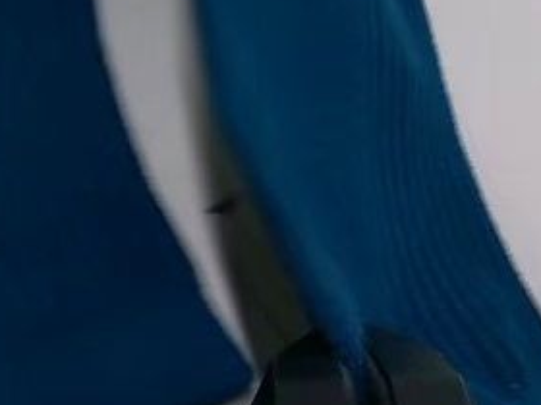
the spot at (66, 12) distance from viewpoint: 0.14 meters.
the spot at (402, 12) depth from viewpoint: 0.16 meters.
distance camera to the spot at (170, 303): 0.11 meters.
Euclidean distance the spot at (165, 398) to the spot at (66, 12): 0.08 meters.
